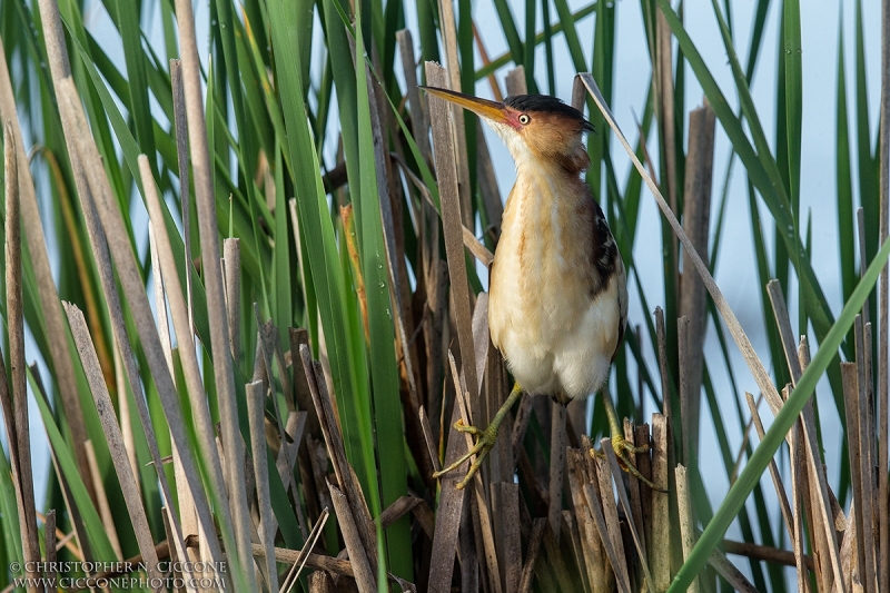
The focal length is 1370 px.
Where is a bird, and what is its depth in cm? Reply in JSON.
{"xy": [549, 267], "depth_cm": 74.6}
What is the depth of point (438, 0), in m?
0.719
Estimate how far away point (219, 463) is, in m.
0.580
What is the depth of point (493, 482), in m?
0.714
